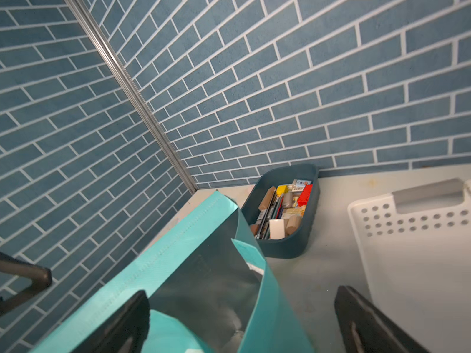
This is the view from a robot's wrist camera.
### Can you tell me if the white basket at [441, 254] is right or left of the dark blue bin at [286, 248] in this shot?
Right

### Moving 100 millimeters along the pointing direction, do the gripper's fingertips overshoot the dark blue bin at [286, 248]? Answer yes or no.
No

